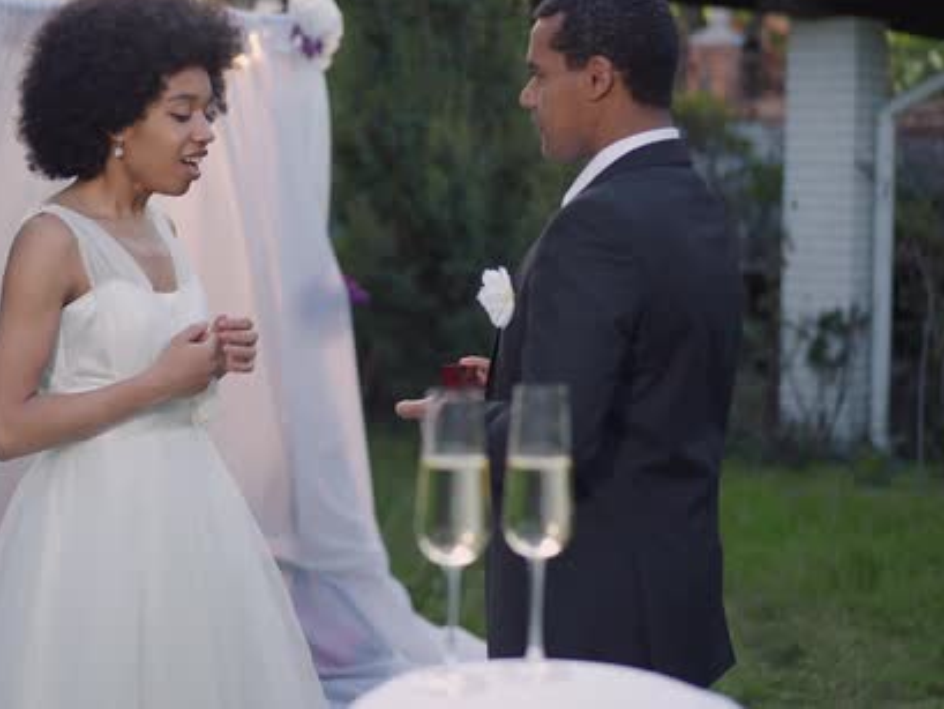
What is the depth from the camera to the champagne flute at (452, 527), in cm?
212.5
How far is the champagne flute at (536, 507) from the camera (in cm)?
214.8
